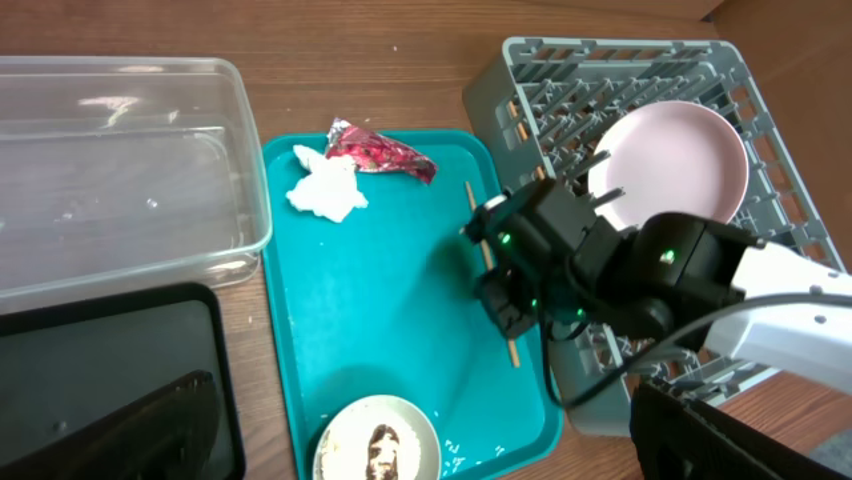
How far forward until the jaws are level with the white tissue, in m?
0.374 m

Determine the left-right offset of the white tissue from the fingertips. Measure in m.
0.109 m left

